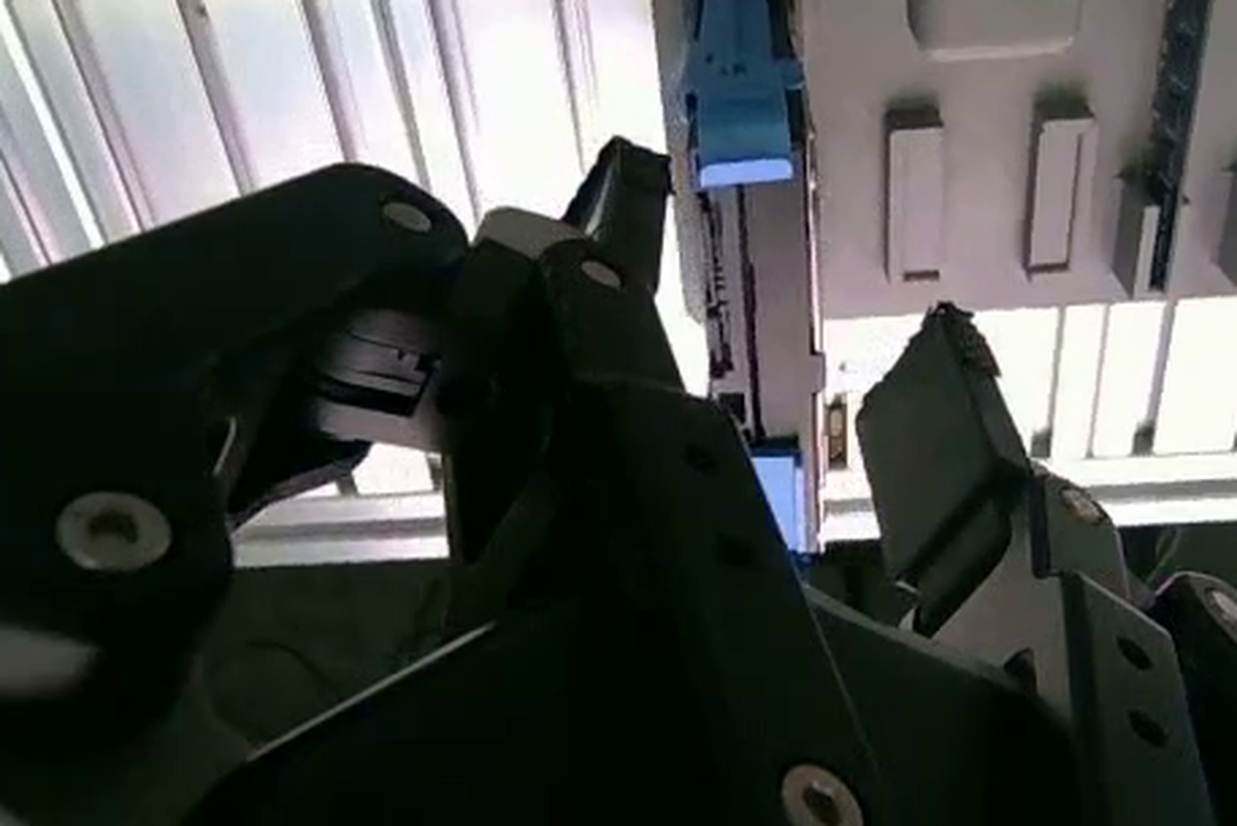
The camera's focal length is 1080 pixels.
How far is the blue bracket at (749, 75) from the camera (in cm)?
21.8
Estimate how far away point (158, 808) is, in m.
0.06
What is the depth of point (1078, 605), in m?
0.10
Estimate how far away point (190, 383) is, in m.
0.07
